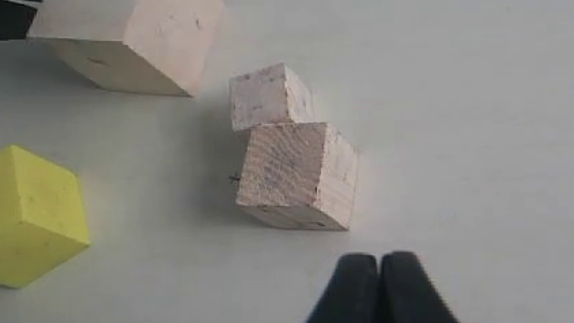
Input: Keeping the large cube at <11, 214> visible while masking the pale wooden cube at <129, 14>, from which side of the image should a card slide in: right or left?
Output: right
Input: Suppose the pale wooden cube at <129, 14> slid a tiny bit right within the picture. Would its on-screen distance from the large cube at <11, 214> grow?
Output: yes
